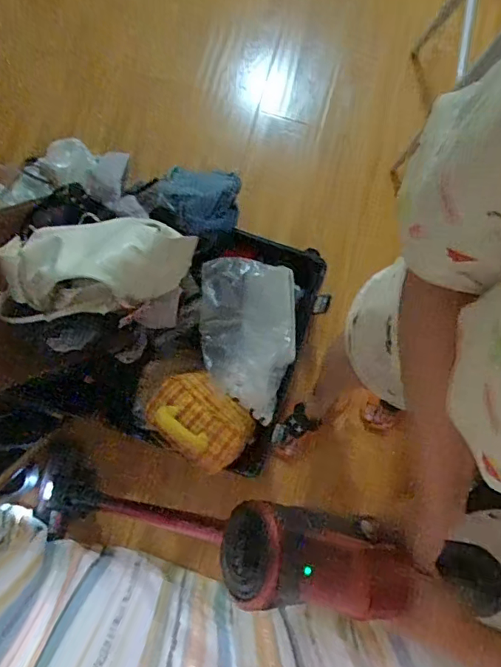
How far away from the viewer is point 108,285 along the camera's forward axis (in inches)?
36.36

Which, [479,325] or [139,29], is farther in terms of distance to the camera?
[139,29]

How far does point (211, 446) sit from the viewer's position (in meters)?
1.057

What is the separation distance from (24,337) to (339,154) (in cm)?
102.4

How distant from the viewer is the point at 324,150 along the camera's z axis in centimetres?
148.8

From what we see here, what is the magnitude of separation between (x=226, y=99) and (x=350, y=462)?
1.130 metres

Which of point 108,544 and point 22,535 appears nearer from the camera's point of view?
point 22,535

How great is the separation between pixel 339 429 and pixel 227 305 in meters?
0.451

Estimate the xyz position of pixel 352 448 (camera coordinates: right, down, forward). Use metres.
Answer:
(0.263, 0.299, 1.271)

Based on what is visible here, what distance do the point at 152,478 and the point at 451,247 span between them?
3.591 ft

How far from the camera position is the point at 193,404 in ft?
3.517

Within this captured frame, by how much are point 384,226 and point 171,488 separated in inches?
38.06

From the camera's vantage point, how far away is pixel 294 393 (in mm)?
1243

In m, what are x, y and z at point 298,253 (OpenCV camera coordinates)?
(0.119, -0.197, 1.211)

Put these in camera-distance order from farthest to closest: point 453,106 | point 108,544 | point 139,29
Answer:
point 139,29
point 108,544
point 453,106

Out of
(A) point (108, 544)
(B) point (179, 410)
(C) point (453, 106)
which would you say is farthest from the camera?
(A) point (108, 544)

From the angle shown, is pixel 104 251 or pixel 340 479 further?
pixel 340 479

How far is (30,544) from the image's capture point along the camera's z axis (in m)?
1.031

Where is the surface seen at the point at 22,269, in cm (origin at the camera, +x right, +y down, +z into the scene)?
(-42.5, -11.9, 91.7)

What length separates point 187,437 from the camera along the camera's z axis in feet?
3.397

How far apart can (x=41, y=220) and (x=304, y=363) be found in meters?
0.690

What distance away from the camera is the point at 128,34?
1.379 m

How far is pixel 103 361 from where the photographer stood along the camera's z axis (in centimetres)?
113.1
